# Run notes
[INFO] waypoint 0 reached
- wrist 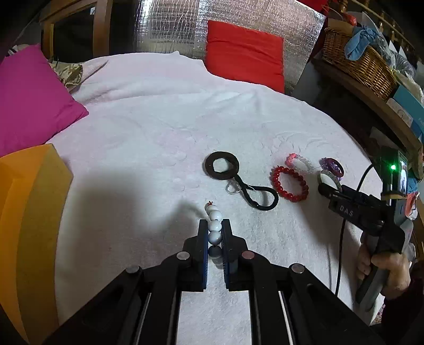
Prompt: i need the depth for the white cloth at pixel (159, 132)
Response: The distance from the camera to the white cloth at pixel (159, 132) comes out to 24.3 cm.

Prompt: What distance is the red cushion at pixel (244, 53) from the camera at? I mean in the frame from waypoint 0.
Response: The estimated depth of the red cushion at pixel (244, 53) from the camera is 55.2 cm.

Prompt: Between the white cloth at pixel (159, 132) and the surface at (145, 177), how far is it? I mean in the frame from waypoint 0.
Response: The surface at (145, 177) and the white cloth at pixel (159, 132) sit about 9.1 cm from each other.

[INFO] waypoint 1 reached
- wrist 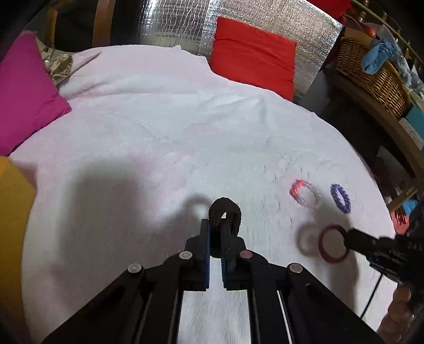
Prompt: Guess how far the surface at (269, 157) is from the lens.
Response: The surface at (269, 157) appears at a camera distance of 23.2 cm.

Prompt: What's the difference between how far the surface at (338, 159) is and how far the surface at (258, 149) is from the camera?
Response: The depth of the surface at (338, 159) minus the depth of the surface at (258, 149) comes out to 9.0 cm.

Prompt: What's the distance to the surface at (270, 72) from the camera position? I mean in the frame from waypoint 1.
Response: The photo places the surface at (270, 72) at a depth of 53.1 cm.

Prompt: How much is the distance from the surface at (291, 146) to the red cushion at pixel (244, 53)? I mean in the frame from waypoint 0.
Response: The distance of the surface at (291, 146) from the red cushion at pixel (244, 53) is about 57.2 cm.

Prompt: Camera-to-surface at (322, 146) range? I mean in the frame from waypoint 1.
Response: The depth of the surface at (322, 146) is 33.4 cm.

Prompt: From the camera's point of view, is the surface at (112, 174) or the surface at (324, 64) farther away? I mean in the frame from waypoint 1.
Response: Of the surface at (324, 64) and the surface at (112, 174), the more remote from the camera is the surface at (324, 64).

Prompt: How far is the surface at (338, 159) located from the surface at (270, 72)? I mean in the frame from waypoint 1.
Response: The straight-line distance between the surface at (338, 159) and the surface at (270, 72) is 45.2 cm.

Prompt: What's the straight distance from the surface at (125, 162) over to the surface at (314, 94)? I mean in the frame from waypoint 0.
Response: From the surface at (125, 162) to the surface at (314, 94) it is 121.2 cm.

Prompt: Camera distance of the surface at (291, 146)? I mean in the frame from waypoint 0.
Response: The depth of the surface at (291, 146) is 28.8 cm.

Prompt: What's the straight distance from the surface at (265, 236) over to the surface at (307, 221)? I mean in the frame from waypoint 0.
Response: Measured in 3D, the distance from the surface at (265, 236) to the surface at (307, 221) is 7.2 cm.

